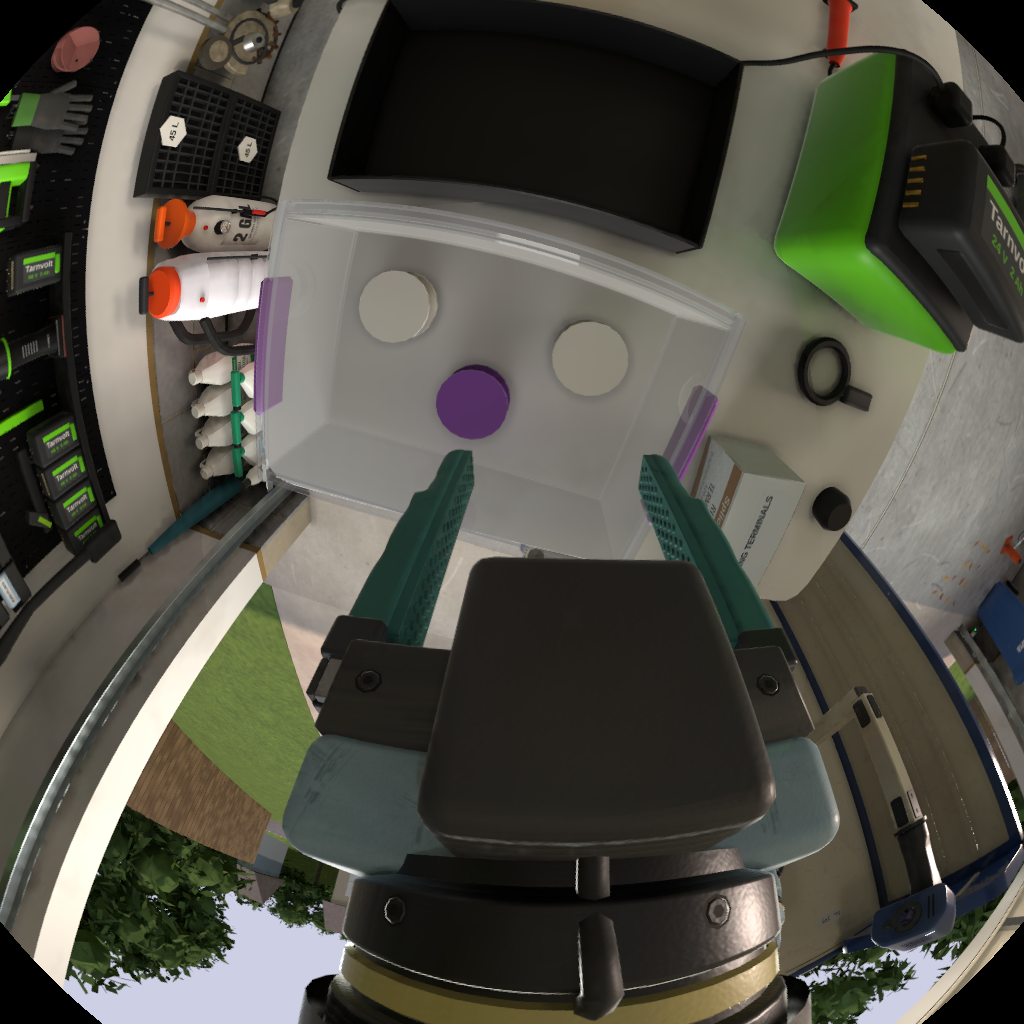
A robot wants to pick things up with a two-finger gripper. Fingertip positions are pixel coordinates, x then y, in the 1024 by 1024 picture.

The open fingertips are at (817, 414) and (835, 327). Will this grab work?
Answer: Yes

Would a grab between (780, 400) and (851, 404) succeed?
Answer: No

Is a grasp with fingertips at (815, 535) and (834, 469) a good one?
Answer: Yes

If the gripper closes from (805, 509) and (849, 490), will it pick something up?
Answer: Yes

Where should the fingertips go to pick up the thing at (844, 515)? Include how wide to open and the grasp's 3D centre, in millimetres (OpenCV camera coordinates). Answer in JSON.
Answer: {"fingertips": [[808, 526], [846, 481]], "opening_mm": 62, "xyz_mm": [315, -8, 307]}

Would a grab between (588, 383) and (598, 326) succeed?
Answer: No

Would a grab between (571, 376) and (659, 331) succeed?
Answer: No

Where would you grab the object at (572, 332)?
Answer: [[544, 379], [630, 330]]

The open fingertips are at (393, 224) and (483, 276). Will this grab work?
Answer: No

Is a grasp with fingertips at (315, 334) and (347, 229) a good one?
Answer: No

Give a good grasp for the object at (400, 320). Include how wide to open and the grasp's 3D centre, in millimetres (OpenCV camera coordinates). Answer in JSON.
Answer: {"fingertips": [[396, 258], [409, 352]], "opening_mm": 73, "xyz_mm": [-79, -150, 253]}

